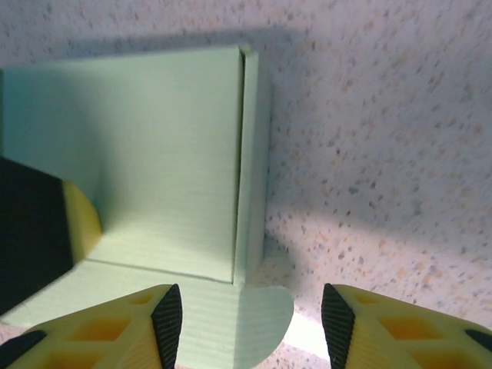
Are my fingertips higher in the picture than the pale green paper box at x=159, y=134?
no

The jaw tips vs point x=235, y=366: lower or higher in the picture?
higher

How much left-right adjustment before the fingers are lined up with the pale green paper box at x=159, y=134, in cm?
4.2 centimeters to the left

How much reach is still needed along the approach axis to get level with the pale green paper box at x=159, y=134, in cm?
6.8 centimeters

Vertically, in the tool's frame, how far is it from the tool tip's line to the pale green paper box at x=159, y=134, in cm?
3.2 centimeters up

